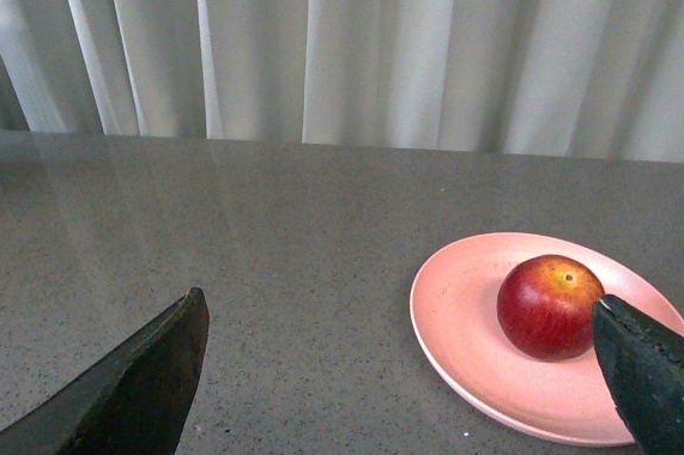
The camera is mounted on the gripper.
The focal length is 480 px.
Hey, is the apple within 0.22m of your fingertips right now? no
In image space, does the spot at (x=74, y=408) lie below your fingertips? yes
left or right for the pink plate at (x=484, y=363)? right
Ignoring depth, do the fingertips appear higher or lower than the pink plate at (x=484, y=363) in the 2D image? higher
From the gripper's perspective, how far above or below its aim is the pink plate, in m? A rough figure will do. down 0.23
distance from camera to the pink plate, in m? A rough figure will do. 0.38
